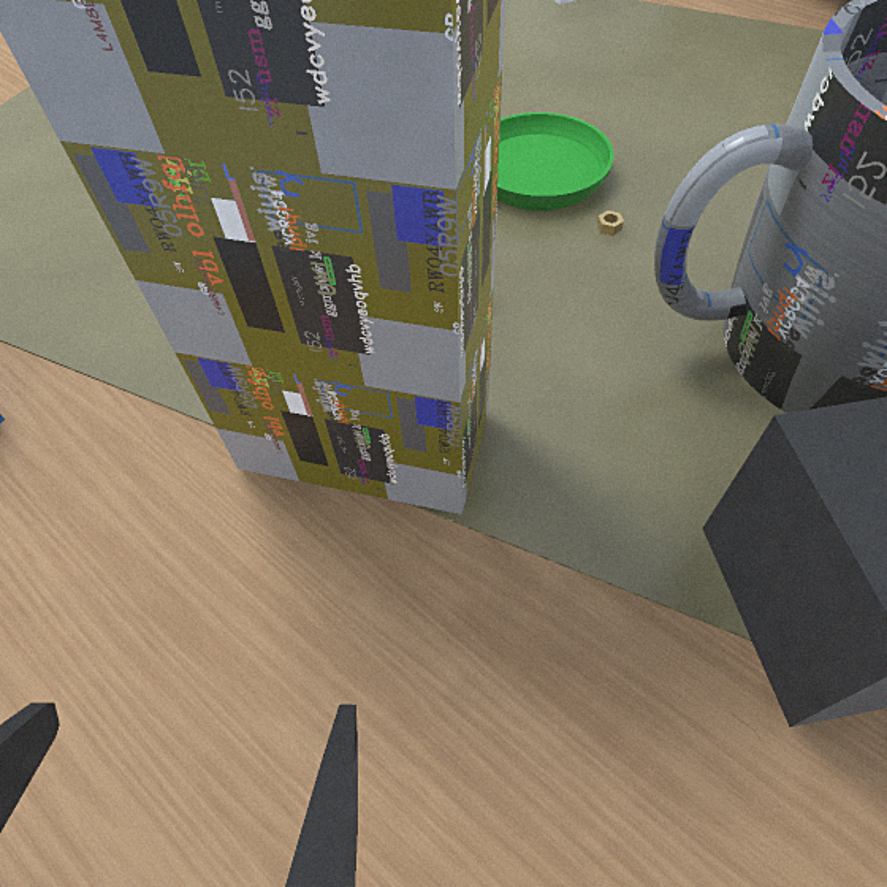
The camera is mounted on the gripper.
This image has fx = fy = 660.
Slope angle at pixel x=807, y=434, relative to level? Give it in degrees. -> 0 degrees
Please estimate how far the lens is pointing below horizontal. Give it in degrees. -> 56 degrees
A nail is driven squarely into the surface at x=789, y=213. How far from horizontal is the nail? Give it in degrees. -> 2 degrees
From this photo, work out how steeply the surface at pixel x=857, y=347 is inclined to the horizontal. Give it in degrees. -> 86 degrees
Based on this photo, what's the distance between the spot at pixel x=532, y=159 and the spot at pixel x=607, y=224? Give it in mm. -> 59 mm
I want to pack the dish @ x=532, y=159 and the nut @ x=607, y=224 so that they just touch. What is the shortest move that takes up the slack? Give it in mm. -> 12 mm
